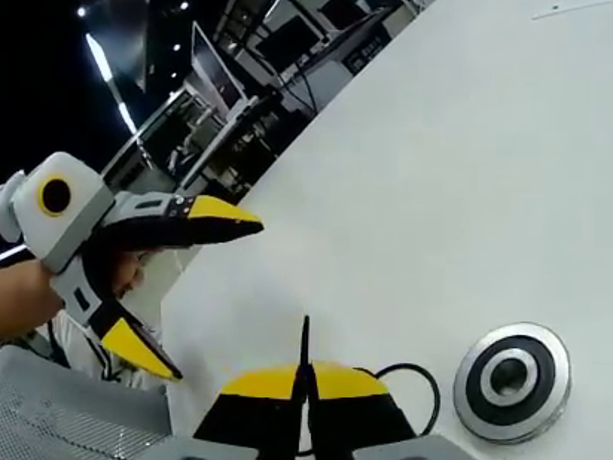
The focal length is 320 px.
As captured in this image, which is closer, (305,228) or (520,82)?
(520,82)

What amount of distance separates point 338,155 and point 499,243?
27.8cm

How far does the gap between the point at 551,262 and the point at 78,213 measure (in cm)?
27.9

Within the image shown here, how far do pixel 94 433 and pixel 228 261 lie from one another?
27.7cm

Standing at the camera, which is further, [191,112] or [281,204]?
[191,112]

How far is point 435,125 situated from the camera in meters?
0.262

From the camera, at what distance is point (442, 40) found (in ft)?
1.364

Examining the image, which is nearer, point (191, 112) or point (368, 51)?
point (368, 51)

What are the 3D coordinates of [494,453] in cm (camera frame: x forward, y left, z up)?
(7.5, -6.6, -7.9)

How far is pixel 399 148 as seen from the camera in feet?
0.935

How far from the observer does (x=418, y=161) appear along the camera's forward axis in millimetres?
245

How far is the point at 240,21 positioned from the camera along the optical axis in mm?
4063

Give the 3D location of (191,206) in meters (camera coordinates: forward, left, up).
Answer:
(0.194, 0.074, 0.015)

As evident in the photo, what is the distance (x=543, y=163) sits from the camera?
14.1 cm

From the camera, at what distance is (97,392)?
0.229m

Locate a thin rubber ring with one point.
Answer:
(304,340)

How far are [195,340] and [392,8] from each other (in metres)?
2.474

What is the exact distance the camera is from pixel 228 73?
651 mm
